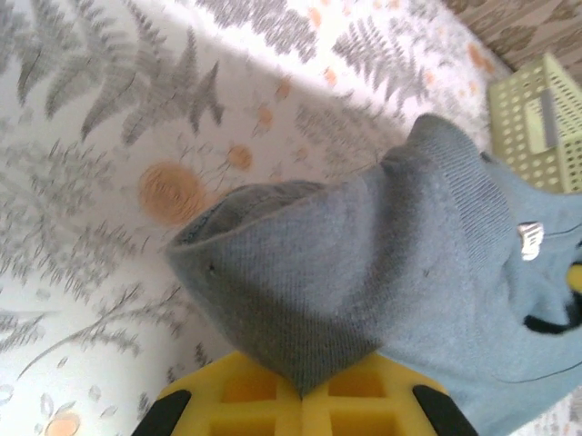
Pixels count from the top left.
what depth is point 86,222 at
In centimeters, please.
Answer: about 19 cm
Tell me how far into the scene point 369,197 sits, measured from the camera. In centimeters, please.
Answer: about 8 cm
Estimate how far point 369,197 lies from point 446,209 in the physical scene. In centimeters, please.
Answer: about 2 cm
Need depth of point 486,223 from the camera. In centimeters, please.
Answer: about 9 cm
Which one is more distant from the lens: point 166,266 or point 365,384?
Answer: point 166,266
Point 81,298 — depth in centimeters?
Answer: about 18 cm
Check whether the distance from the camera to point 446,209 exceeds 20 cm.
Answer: no
